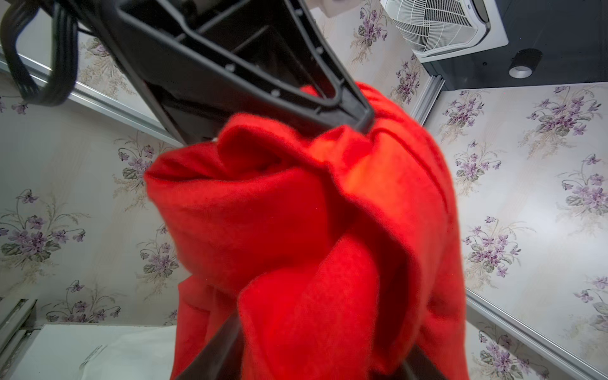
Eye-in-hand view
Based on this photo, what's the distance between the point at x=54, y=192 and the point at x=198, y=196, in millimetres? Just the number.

528

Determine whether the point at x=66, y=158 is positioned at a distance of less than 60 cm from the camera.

yes

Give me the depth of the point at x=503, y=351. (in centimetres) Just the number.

47

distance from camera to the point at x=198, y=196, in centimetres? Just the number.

7

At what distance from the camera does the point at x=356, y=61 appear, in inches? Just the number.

24

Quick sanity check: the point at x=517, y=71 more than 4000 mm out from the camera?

no

